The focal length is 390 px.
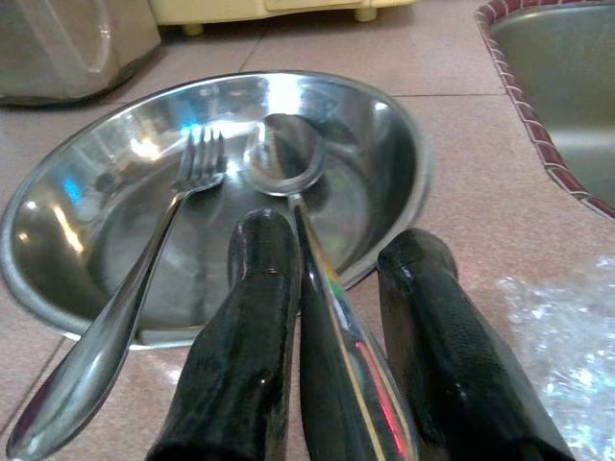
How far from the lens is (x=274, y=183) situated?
186 millimetres

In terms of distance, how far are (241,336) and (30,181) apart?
15.9 cm

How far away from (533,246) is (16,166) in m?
0.275

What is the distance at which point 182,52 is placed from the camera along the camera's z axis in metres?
0.329

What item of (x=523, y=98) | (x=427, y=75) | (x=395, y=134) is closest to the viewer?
(x=395, y=134)

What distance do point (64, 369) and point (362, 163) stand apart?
147 mm

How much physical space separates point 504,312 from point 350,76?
0.197 m

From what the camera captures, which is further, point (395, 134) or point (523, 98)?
point (523, 98)

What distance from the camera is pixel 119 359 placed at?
0.102 meters

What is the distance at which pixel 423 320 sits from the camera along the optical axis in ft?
0.227

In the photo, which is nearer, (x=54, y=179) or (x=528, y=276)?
(x=528, y=276)

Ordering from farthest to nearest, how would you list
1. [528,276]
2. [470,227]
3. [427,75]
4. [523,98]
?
[427,75], [523,98], [470,227], [528,276]

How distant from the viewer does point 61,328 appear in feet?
0.408

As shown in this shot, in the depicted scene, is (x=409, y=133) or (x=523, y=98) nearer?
(x=409, y=133)

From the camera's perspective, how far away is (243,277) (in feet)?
0.257

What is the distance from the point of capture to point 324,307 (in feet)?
0.264

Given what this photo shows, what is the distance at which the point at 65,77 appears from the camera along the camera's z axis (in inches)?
9.93

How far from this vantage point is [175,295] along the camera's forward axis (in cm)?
15.5

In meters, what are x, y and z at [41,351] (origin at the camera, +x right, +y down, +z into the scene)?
(-0.095, 0.043, 0.138)

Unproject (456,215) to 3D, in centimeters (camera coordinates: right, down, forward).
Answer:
(6.3, -0.6, 16.4)

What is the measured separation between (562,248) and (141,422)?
0.159 m

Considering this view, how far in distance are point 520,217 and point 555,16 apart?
298 mm

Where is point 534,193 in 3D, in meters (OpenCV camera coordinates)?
(0.100, -0.016, 0.169)
